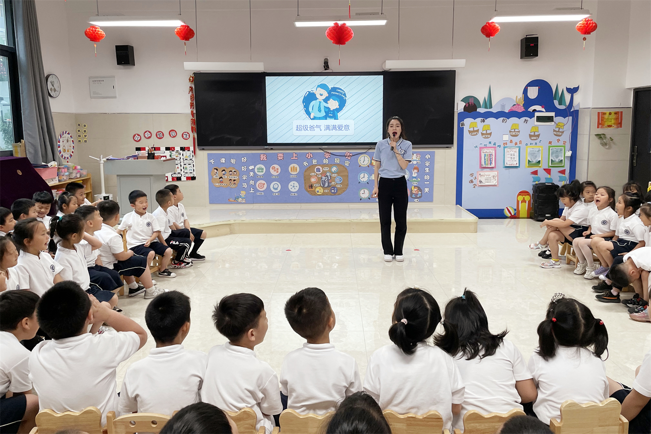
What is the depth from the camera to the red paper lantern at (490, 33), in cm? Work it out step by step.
Edge pixels: (499, 27), (488, 49)
Real size parallel to the image plane ~ 31.3 cm
Size in the image = sqrt((499 - 488)**2 + (49 - 27)**2) = 25 px
Focal length ~ 510 px
Distance = focal length * real size / size in the image = 510 * 31.3 / 25 = 638.5 cm
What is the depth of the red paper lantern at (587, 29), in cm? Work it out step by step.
Edge pixels: (597, 25), (583, 48)
Real size parallel to the image plane ~ 32.7 cm
Size in the image = sqrt((597 - 583)**2 + (48 - 25)**2) = 27 px
Distance = focal length * real size / size in the image = 510 * 32.7 / 27 = 617.7 cm
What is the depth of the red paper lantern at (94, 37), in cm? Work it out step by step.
Edge pixels: (84, 31), (96, 55)
Real size parallel to the image plane ~ 32.6 cm
Size in the image = sqrt((96 - 84)**2 + (55 - 31)**2) = 27 px
Distance = focal length * real size / size in the image = 510 * 32.6 / 27 = 615.8 cm
